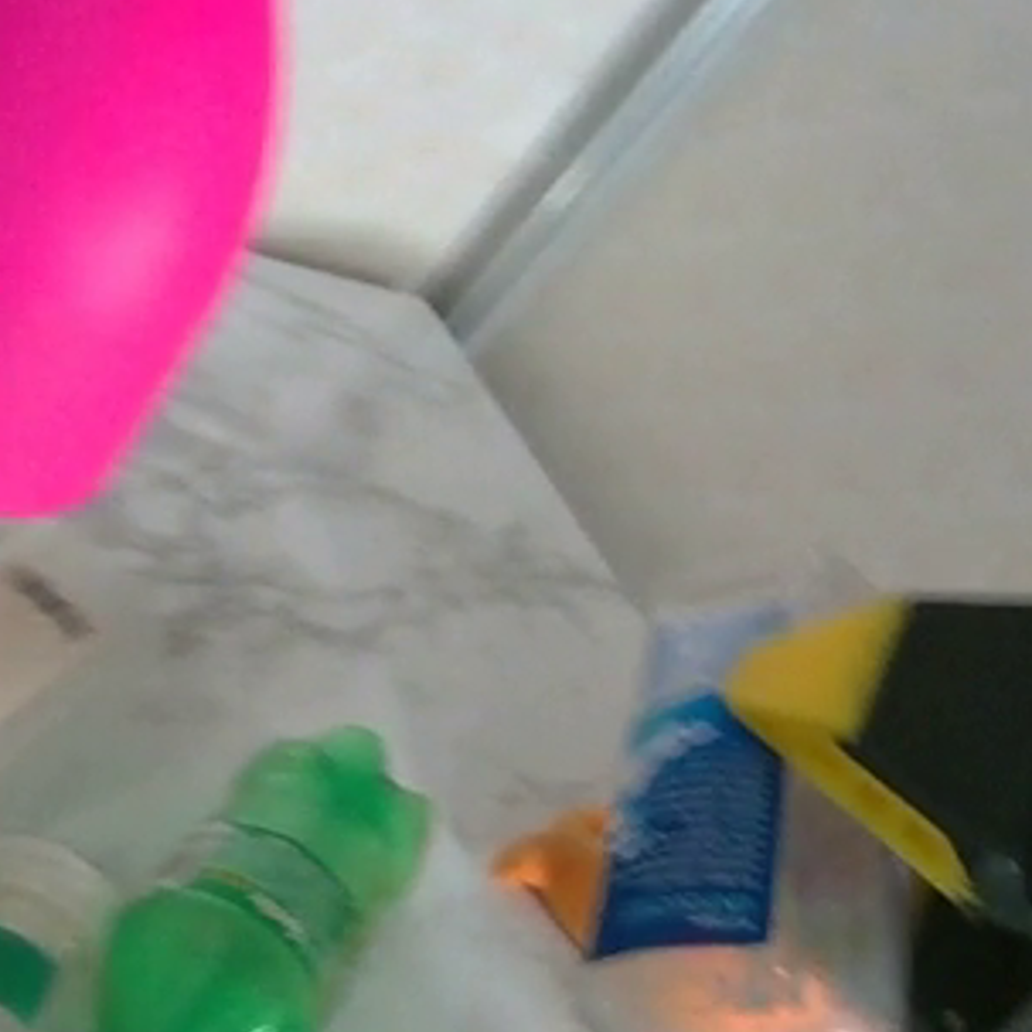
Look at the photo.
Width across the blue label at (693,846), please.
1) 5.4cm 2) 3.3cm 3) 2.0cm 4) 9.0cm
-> 2) 3.3cm
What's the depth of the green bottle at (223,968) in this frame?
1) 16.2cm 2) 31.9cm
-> 2) 31.9cm
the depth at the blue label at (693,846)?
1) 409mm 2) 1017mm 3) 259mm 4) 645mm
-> 3) 259mm
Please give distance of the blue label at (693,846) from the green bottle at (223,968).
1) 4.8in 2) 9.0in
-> 1) 4.8in
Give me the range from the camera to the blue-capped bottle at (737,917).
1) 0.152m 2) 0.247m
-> 2) 0.247m
